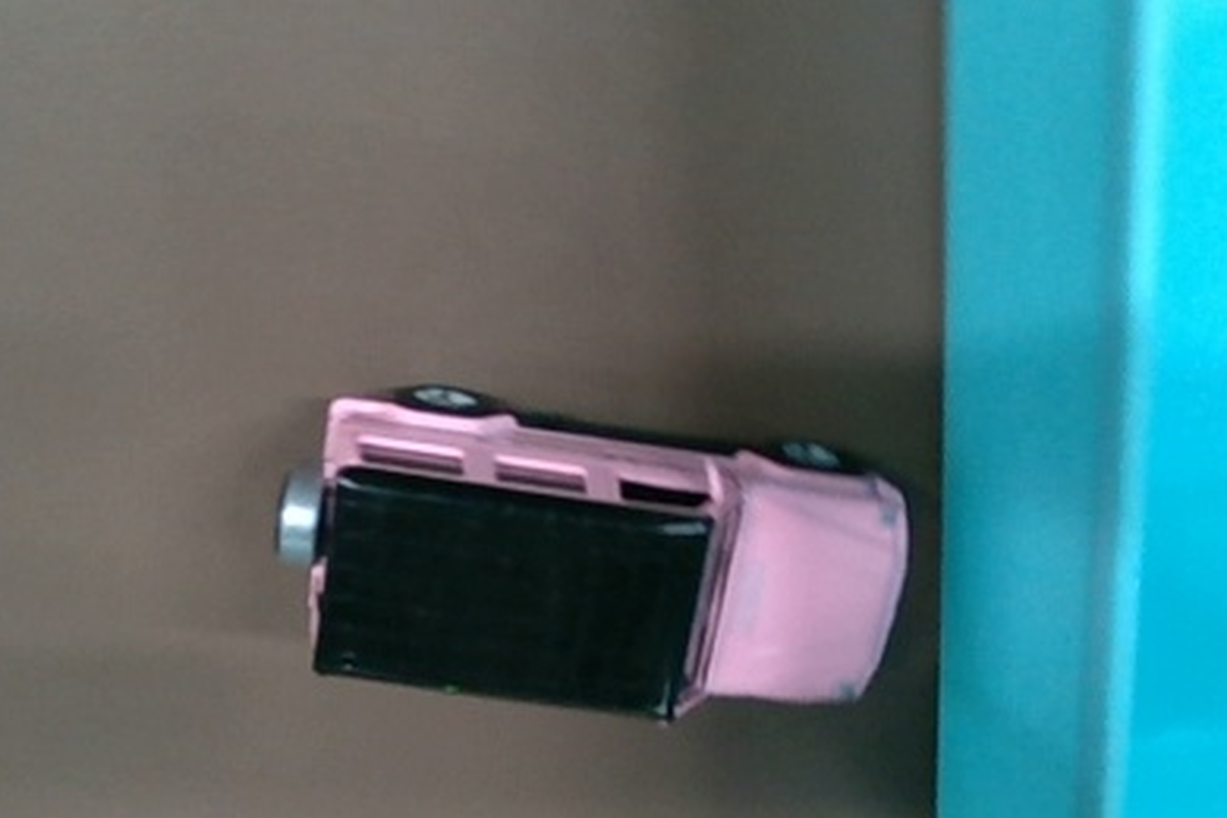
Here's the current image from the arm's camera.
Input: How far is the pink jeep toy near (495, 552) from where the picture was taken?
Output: It's roughly 232 mm from the lens.
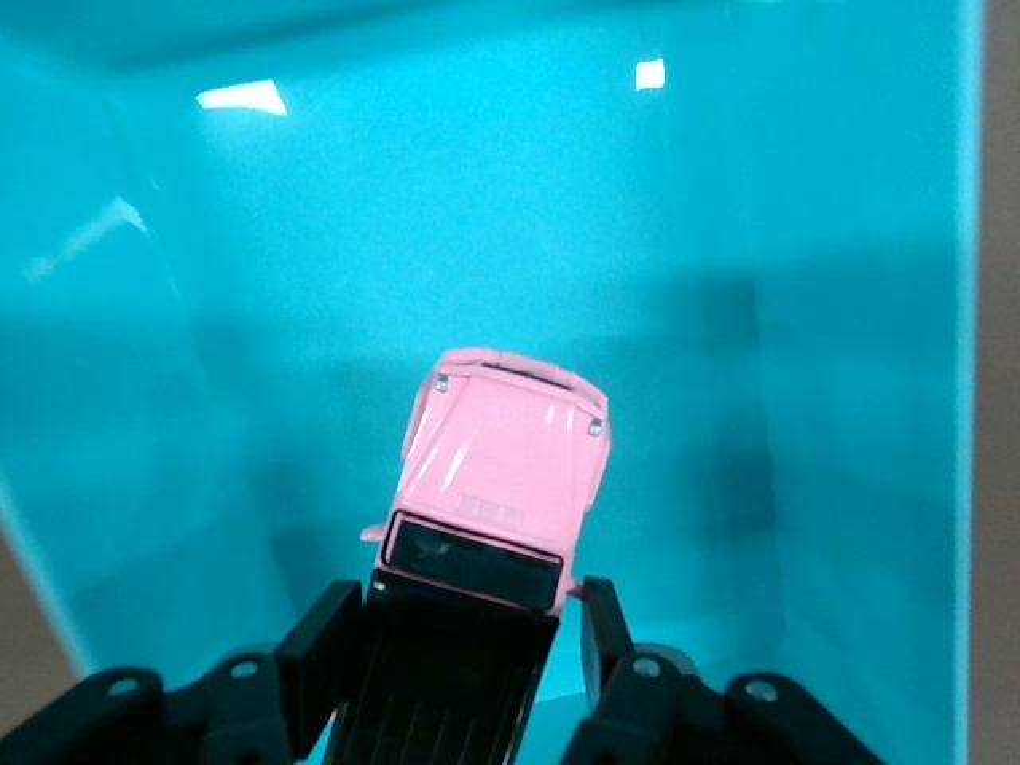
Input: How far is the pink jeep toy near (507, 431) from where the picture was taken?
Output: It's roughly 164 mm from the lens.
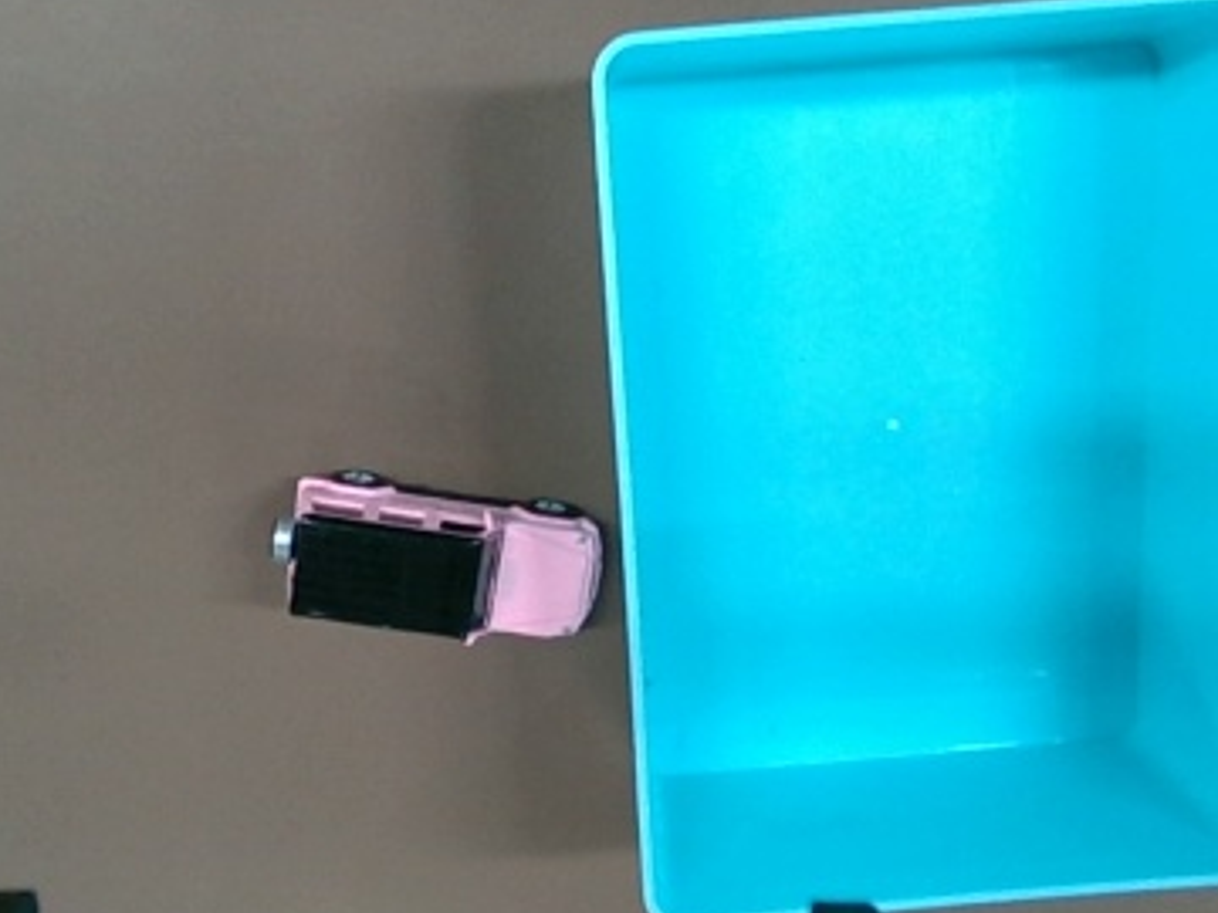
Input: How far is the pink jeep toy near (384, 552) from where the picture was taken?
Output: It's roughly 506 mm from the lens.
